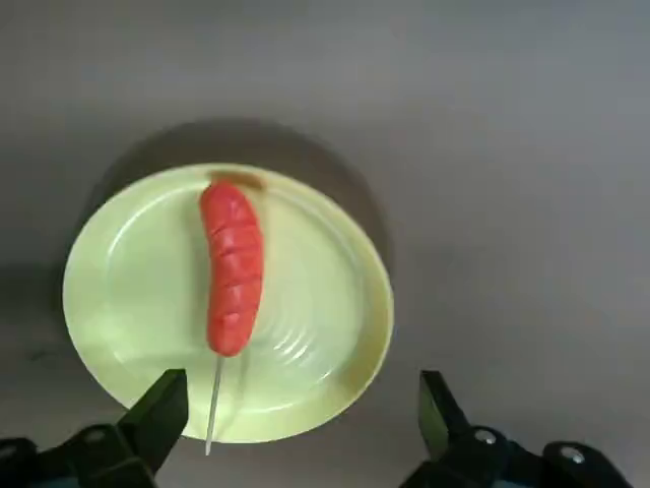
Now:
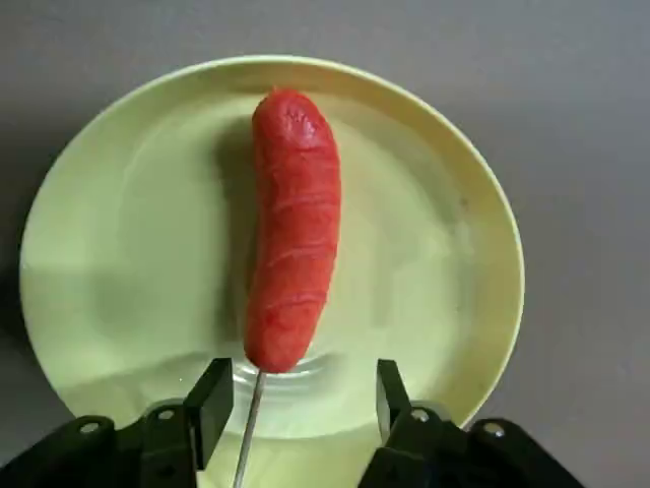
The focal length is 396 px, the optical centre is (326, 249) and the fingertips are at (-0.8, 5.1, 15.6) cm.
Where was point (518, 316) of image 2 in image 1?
[390, 320]
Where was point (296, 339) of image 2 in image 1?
[238, 335]
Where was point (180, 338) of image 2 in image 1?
[168, 336]
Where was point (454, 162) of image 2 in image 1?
[338, 223]
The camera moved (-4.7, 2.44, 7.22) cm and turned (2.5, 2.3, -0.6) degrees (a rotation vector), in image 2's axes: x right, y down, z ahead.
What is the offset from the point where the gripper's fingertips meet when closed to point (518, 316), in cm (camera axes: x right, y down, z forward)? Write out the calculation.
In image 1: (390, 320)
Lens distortion: small
Without the rotation = (390, 320) rotated by (-2.5, -2.3, 0.6) degrees = (373, 338)
Disparity in x = 373 - 518 = -145 px
Pixels from centre = 373 - 326 = 47 px
Depth = (focal length · move right - pixels from centre · move ahead) / disparity = (396 · (-4.7) - 47 · 7.22) / (-145) = (-1861.2 - 339.34) / (-145) = -2200.54 / (-145) = 15.2 cm
Right of the camera = (x - centre x) · depth / focal length = (518 - 326) · 15.2 / 396 = 7.4 cm
Down from the camera = (y - centre y) · depth / focal length = (316 - 249) · 15.2 / 396 = 2.6 cm
Offset = (right, down, depth) - fingertips = (7.4, 2.6, 15.2) - (-0.8, 5.1, 15.6) = (8.2, -2.5, -0.4) cm
Between the fingers? no
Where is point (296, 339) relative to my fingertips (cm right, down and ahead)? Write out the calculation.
In image 1: (238, 335)
Lens distortion: small
Without the rotation = (238, 335) rotated by (-2.5, -2.3, 0.6) degrees = (219, 353)
Disparity in x = 219 - 296 = -77 px
Pixels from centre = 219 - 326 = -107 px
Depth = (focal length · move right - pixels from centre · move ahead) / disparity = (396 · (-4.7) - (-107) · 7.22) / (-77) = (-1861.2 - (-772.54)) / (-77) = -1088.66 / (-77) = 14.1 cm
Right of the camera = (x - centre x) · depth / focal length = (296 - 326) · 14.1 / 396 = -1.1 cm
Down from the camera = (y - centre y) · depth / focal length = (339 - 249) · 14.1 / 396 = 3.2 cm
Offset = (right, down, depth) - fingertips = (-1.1, 3.2, 14.1) - (-0.8, 5.1, 15.6) = (-0.3, -1.9, -1.5) cm
Between the fingers? no
